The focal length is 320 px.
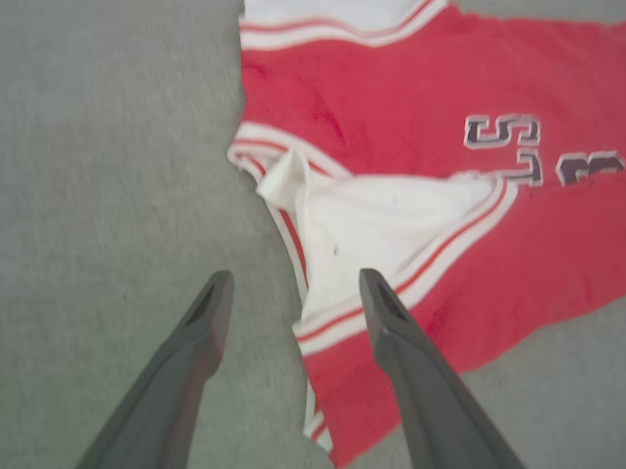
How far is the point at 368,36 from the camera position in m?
0.232

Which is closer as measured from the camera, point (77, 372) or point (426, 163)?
point (77, 372)

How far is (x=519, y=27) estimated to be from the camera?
0.280 m

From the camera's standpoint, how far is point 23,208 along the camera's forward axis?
6.11 inches

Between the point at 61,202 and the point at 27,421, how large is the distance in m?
0.105

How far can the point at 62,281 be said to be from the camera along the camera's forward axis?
0.151 m

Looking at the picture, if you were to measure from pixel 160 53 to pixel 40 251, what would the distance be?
140 millimetres

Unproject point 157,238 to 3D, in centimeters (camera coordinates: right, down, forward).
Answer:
(-8.3, 0.2, 16.6)

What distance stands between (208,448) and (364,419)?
0.077 metres

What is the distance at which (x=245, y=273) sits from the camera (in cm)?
17.2

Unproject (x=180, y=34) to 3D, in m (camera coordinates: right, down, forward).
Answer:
(-0.089, -0.135, 0.204)

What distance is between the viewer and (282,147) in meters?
0.186

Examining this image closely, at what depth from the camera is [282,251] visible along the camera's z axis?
7.06 inches

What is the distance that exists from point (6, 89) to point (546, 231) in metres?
0.357

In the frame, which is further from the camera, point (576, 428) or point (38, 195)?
point (576, 428)

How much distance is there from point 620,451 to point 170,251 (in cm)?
34.2

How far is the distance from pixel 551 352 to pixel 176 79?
30.5 centimetres

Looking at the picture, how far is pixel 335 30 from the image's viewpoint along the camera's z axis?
22.4 cm

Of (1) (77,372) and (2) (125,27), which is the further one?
(2) (125,27)

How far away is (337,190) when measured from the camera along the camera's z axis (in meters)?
0.170

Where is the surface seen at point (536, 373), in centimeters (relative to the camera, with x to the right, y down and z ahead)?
(14.5, 9.0, 20.9)
